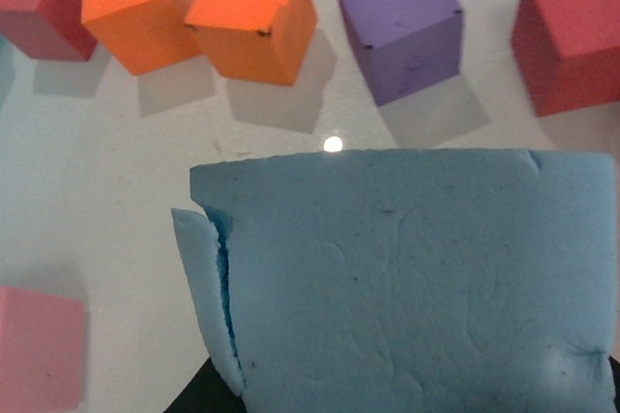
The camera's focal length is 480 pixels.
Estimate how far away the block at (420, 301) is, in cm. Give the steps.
True size ≈ 6.1 cm
Endpoints: (194, 301), (617, 301)
Size in pixels = 617 - 194 = 423 px
Distance = focal length * true size / size in pixels = 480 * 6.1 / 423 = 6.9 cm
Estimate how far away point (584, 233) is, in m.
0.07
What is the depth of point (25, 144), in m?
0.37
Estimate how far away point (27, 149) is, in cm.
37.0
